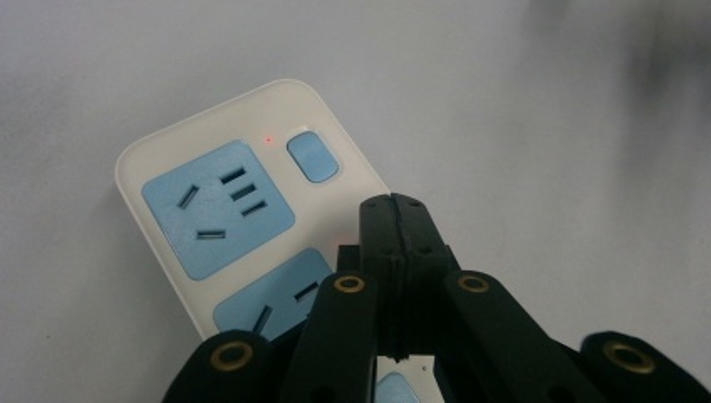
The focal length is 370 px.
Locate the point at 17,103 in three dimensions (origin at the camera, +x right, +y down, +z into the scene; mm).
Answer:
(-129, -38, 138)

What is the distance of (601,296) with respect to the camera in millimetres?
155

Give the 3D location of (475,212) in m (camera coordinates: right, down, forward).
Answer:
(0.052, 0.005, 0.157)

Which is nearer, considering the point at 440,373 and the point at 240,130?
the point at 440,373

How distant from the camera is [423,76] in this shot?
0.178 meters

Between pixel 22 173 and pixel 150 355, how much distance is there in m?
0.081

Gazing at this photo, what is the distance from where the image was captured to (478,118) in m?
0.175

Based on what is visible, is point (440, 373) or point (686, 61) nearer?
point (440, 373)

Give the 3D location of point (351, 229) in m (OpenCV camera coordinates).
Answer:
(-0.001, 0.009, 0.114)

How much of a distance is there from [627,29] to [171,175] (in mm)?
265

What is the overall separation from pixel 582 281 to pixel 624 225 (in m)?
0.039

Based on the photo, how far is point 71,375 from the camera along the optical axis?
0.369ft

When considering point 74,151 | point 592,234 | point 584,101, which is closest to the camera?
point 74,151

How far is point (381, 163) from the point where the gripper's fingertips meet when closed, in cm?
5.0

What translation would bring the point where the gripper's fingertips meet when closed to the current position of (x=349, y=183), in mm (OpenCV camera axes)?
(-12, -13, 6)

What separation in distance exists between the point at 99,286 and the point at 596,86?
24.9 centimetres

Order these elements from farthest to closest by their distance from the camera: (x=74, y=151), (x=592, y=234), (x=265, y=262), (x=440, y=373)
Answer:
(x=592, y=234) → (x=74, y=151) → (x=265, y=262) → (x=440, y=373)

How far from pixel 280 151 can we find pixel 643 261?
0.552 feet

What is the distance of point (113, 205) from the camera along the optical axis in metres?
0.131

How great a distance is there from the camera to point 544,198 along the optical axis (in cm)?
16.6

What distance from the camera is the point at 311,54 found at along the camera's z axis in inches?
6.70

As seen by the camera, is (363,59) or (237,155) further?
(363,59)

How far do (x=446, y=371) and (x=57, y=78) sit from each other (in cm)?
17.6

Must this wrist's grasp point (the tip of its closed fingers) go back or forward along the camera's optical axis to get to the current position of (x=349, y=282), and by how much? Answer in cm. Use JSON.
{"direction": "back", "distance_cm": 4.0}

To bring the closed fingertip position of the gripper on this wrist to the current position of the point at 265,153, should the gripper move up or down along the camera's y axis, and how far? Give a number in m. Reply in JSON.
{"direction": "up", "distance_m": 0.023}

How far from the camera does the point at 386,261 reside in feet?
0.252

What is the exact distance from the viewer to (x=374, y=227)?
0.085m
